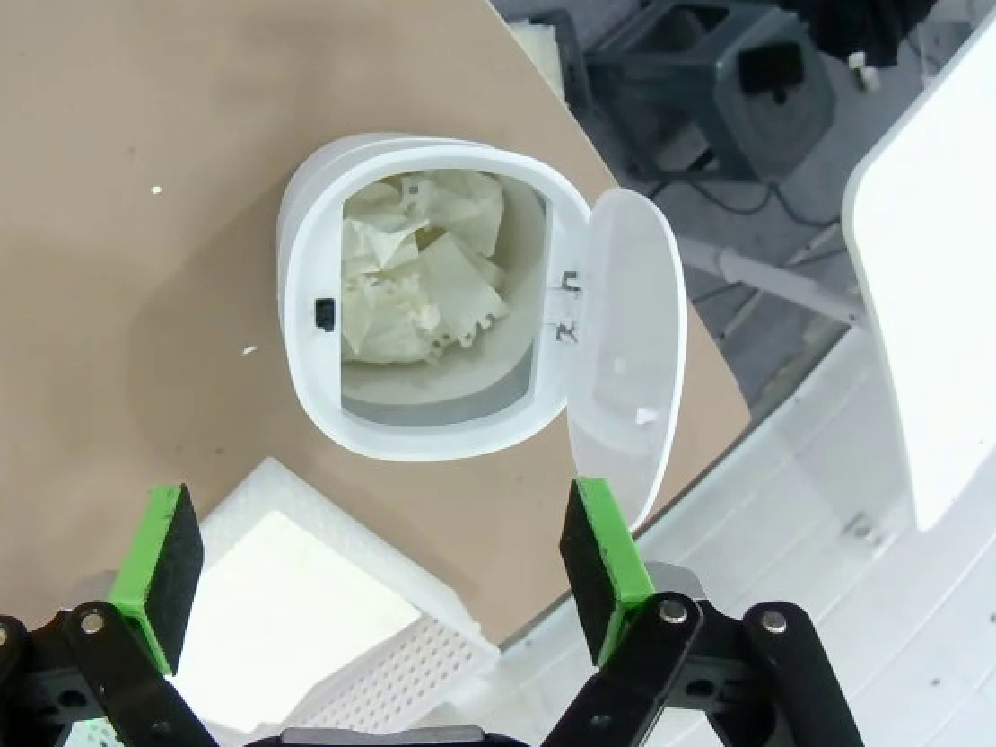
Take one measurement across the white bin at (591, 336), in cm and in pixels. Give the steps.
True span ≈ 13.3 cm
Edges: (441, 458), (520, 156)
Span in the image = √((520 - 441)² + (458 - 156)²) = 312 px
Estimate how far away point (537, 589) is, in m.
0.514
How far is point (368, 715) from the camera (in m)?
0.448
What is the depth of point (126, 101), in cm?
31.2
